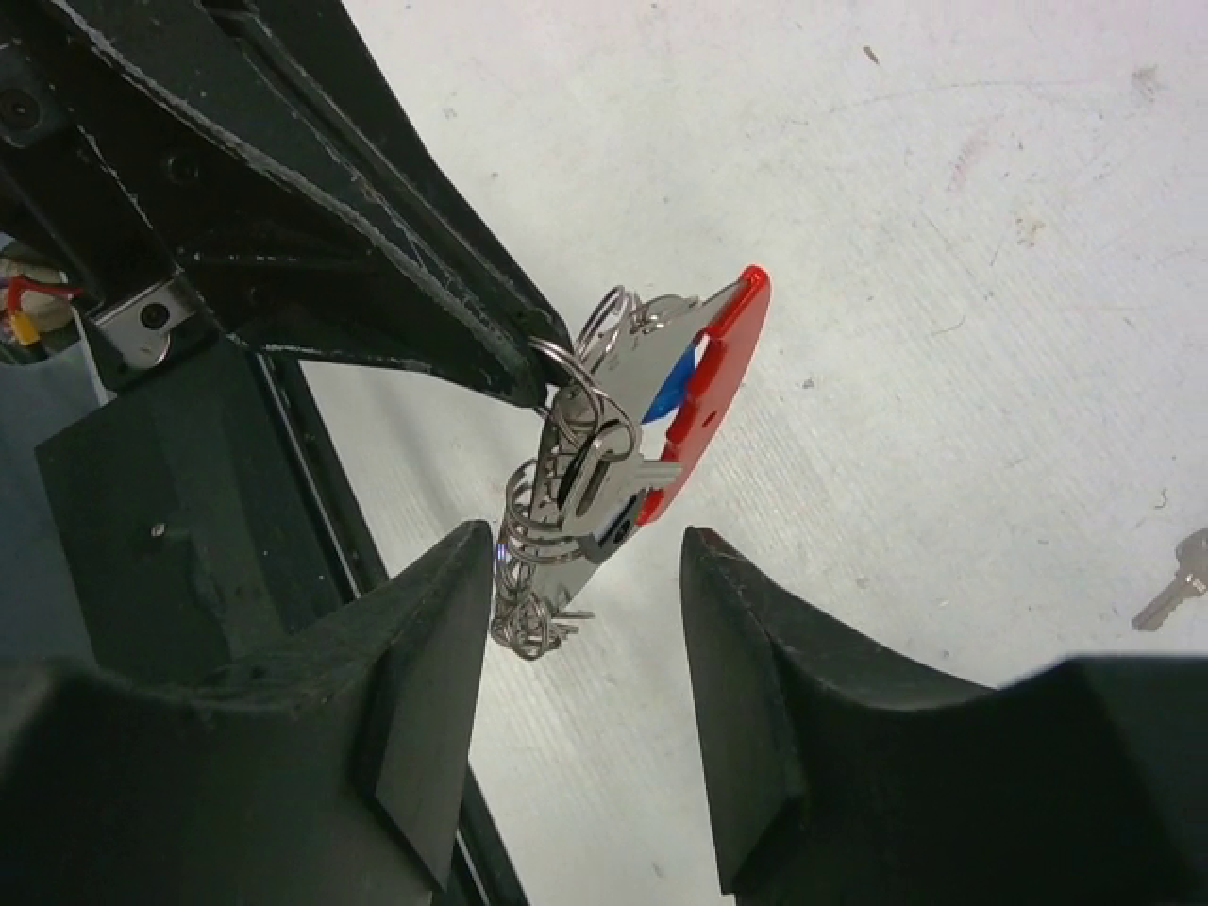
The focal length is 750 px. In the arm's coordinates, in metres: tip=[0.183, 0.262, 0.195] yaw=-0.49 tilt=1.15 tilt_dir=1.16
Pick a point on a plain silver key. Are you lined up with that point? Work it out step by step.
Plain silver key: pixel (1190, 584)
Spot straight below the gripper: (591, 548)
Offset right in the picture ≈ 0.214 m
Offset up in the picture ≈ 0.007 m, ignoring height (the point only appears below the landing spot because of the viewpoint)
Picture right, in the arm's axes = (cos(yaw), sin(yaw)) = (cos(-0.49), sin(-0.49)) = (0.882, -0.471)
Picture up, in the arm's axes = (-sin(yaw), cos(yaw)) = (0.471, 0.882)
Move = offset right × picture right + offset up × picture up = 0.214 × (0.882, -0.471) + 0.007 × (0.471, 0.882) = (0.192, -0.095) m
New position = tip + move = (0.183, 0.262) + (0.192, -0.095) = (0.375, 0.167) m
Distance to move = √(0.192² + (-0.095)²) = 0.214 m
Lined up (within 0.02 m)? 0.214 ≥ 0.02, so no
